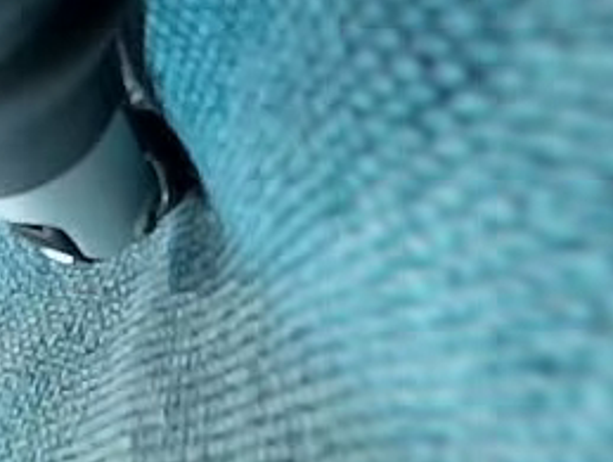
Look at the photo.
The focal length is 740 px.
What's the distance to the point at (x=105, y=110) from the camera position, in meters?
0.094 m.
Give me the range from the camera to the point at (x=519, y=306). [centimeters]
6.1 cm.
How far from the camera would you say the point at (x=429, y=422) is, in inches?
2.7 in.
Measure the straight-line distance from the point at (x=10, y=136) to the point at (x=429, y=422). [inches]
2.2 in.
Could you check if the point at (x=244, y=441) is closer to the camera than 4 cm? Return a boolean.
False
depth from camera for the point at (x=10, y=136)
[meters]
0.087 m.
